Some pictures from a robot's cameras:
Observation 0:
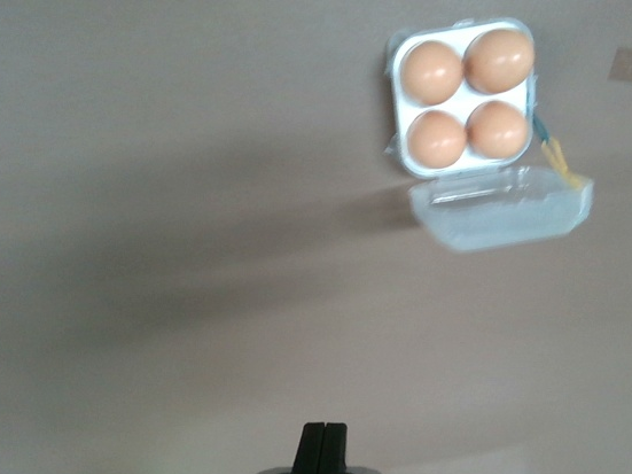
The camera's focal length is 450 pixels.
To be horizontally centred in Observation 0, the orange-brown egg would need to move left.
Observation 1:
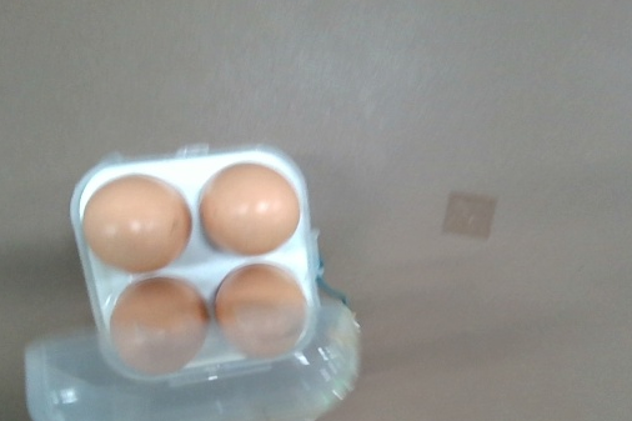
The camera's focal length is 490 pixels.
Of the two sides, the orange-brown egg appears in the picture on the left.
